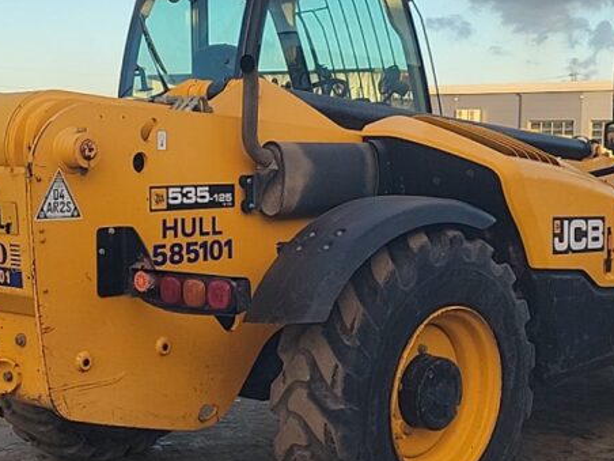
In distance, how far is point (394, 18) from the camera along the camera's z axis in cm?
451

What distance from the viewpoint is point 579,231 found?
4.38 metres

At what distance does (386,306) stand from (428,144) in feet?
3.13

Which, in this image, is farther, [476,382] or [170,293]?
[476,382]

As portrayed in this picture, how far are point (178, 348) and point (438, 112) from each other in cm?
208

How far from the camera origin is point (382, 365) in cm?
332

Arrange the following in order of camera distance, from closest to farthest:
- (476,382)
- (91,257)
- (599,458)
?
(91,257) < (476,382) < (599,458)

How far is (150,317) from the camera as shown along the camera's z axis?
10.9 ft

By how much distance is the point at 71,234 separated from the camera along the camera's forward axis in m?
3.12

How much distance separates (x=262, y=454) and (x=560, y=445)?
1485mm

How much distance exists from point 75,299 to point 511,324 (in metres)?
1.66

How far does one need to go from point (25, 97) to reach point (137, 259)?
2.13 ft

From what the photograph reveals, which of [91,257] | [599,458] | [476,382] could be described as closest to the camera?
[91,257]

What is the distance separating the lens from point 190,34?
4.22 meters

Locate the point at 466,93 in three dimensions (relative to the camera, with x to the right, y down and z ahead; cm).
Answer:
(781, -672, 4802)

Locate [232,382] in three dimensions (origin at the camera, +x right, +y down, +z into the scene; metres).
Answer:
(-0.27, 0.55, 3.58)

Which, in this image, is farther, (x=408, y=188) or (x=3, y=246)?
(x=408, y=188)

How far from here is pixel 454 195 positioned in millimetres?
4094

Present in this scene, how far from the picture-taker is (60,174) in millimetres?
3071

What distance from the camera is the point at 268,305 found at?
322cm

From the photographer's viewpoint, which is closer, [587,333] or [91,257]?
[91,257]

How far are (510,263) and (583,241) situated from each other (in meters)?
0.43

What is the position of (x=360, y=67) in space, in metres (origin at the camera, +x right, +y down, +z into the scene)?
(0.24, -0.72, 4.33)
